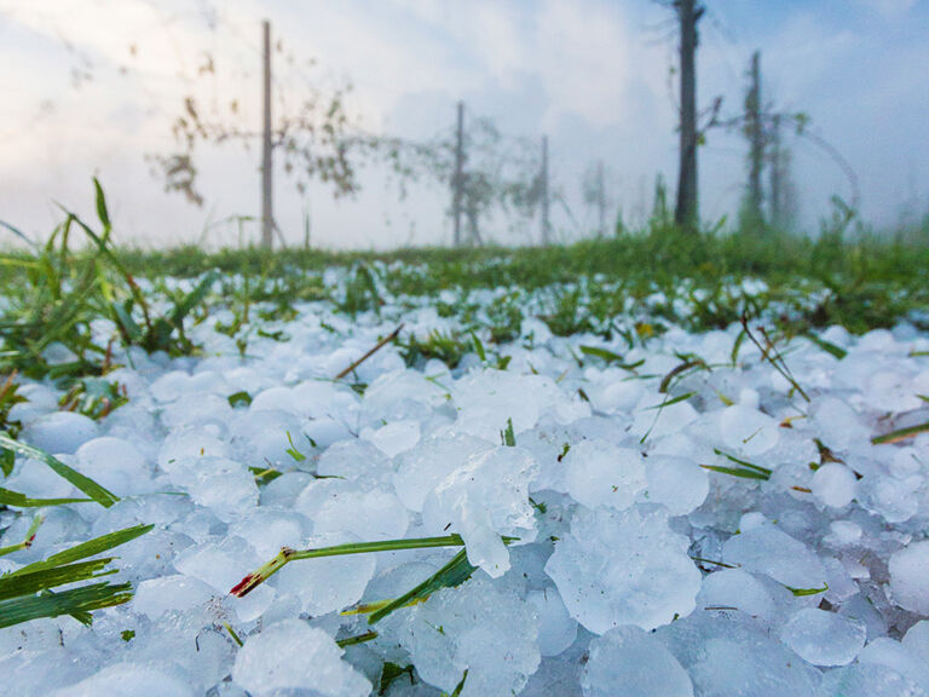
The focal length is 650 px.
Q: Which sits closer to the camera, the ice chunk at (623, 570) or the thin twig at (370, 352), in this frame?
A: the ice chunk
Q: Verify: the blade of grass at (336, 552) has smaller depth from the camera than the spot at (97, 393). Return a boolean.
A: true
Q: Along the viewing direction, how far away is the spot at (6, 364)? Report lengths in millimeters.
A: 389 millimeters
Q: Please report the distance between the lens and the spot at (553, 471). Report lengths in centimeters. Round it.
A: 22 centimeters
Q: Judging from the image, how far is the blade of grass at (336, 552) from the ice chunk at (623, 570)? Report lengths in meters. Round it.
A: 0.08 meters
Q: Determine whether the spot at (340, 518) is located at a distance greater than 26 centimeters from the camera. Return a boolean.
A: false
